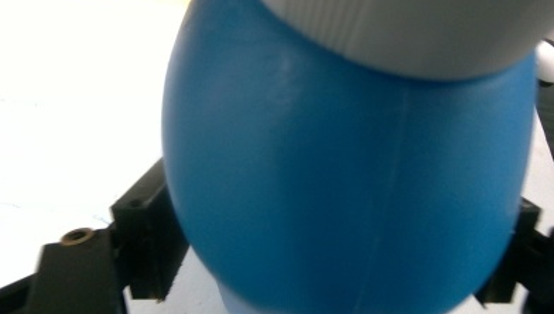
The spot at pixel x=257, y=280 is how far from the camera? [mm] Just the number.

63

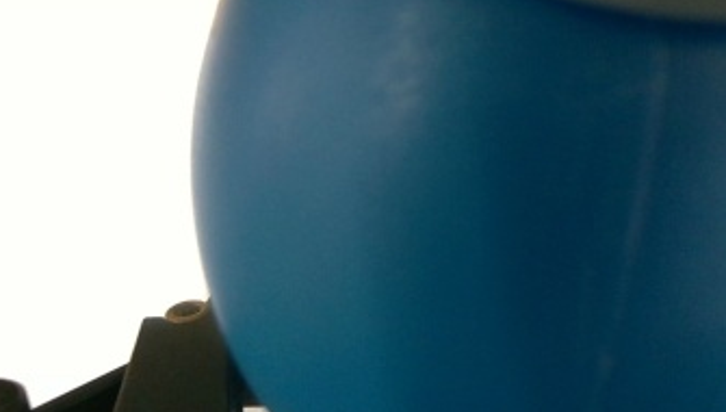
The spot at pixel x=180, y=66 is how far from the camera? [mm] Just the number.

254

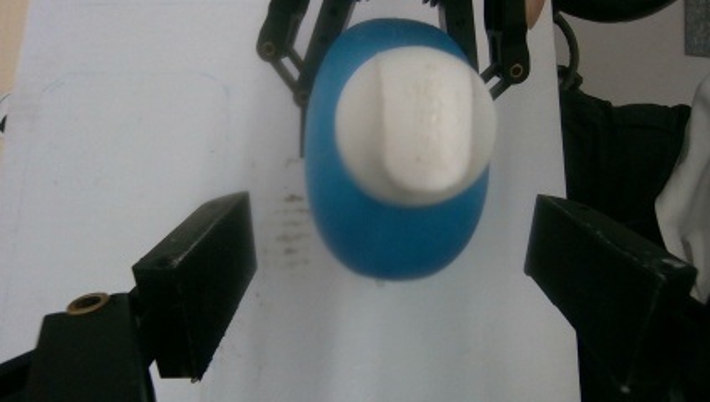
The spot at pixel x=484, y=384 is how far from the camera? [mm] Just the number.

294

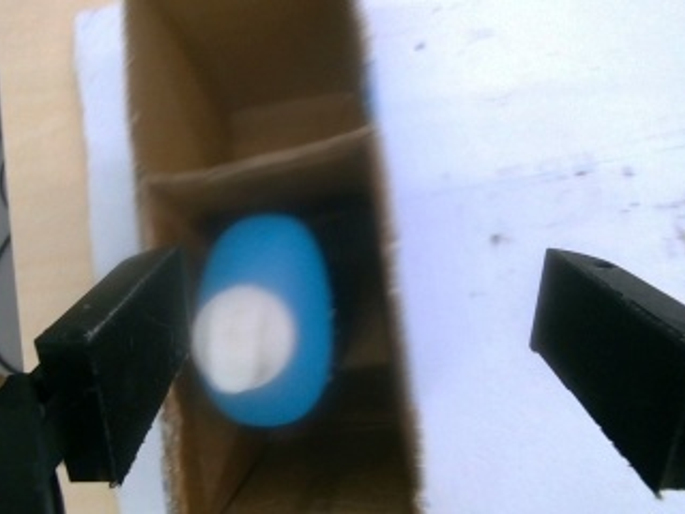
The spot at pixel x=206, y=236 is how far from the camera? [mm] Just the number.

240

